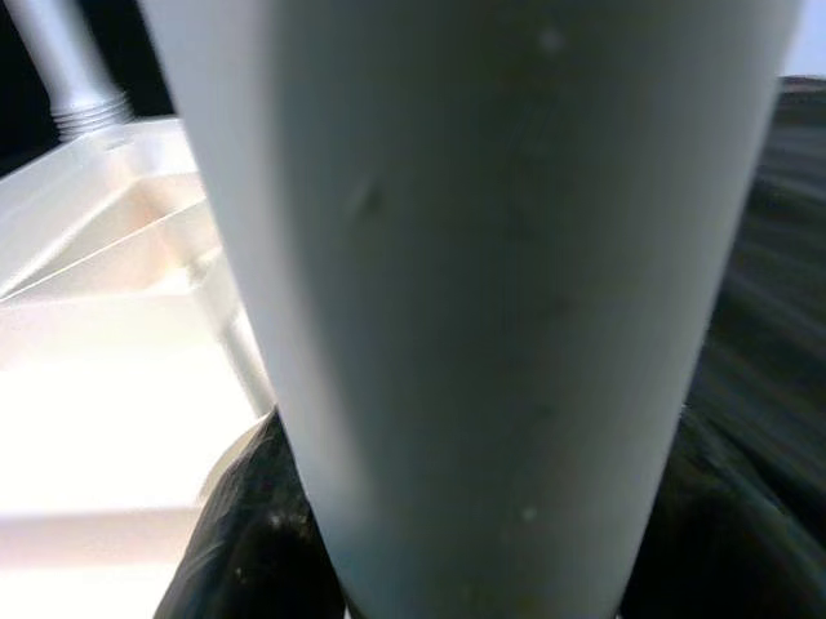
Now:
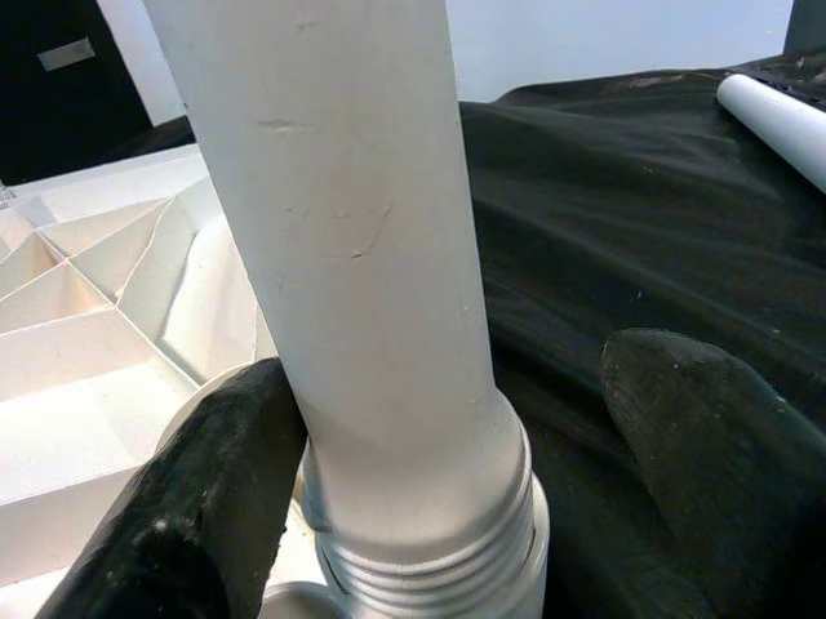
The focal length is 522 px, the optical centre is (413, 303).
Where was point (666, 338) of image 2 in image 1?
on the gripper
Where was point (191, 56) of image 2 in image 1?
moved
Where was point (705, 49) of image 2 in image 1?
out of view
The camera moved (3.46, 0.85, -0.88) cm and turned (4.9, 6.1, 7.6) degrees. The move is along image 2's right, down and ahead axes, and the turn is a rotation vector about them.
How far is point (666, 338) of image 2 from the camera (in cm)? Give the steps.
In image 1: it moves with the camera, so can't triangulate
Depth by eye ≈ 8.5 cm
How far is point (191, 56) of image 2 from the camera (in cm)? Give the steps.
In image 1: it moved, so can't triangulate
Depth by eye ≈ 6.2 cm
